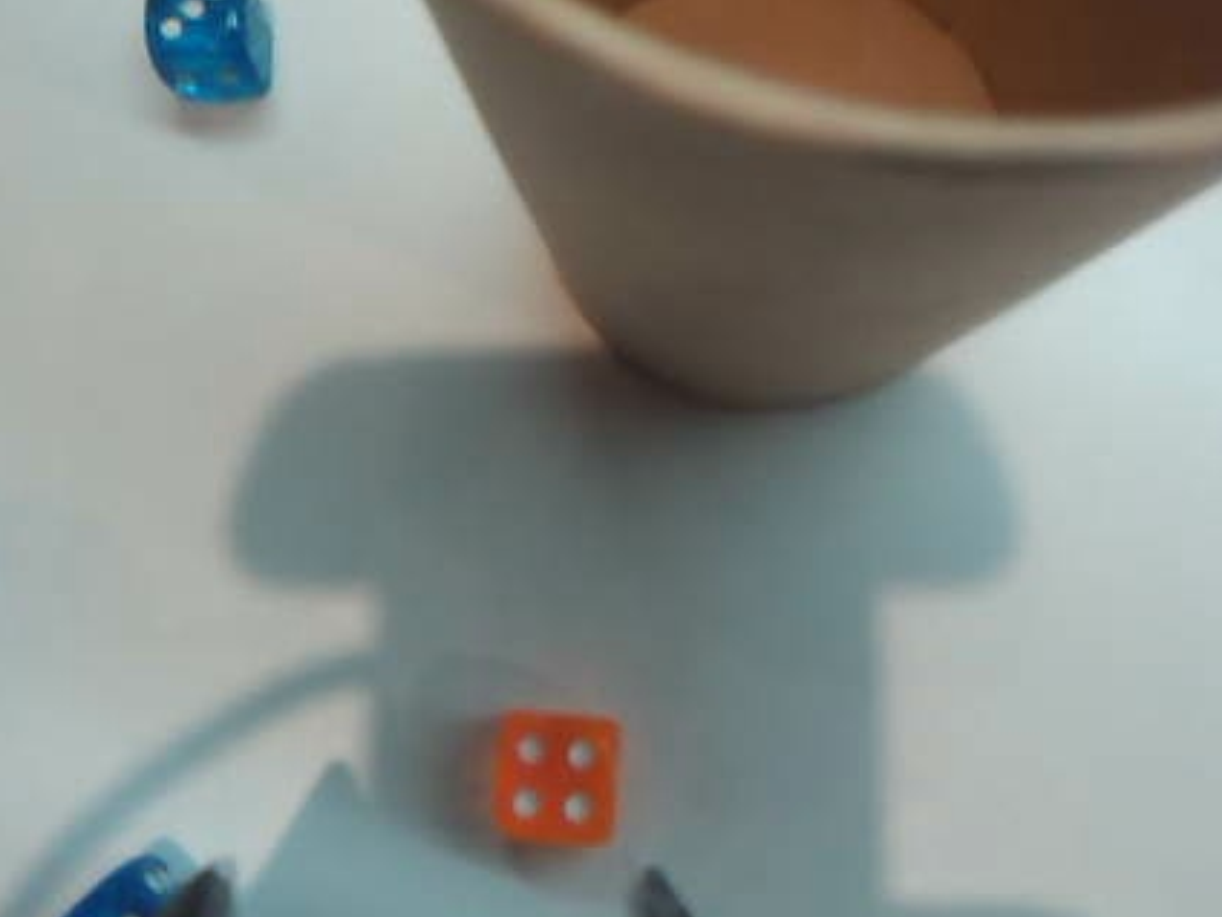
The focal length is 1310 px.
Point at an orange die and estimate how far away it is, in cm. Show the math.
Position in the image: (557, 774)
Edge pixels: (554, 713), (554, 849)
Size in pixels = 849 - 713 = 136 px
Real size ≈ 1.2 cm
Distance = focal length · real size / size in pixels = 1310 · 1.2 / 136 = 11.6 cm
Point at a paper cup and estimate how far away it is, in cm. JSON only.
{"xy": [825, 50], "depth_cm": 15.0}
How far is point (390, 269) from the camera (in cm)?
15.1
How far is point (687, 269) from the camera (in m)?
0.09
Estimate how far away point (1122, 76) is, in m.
0.12
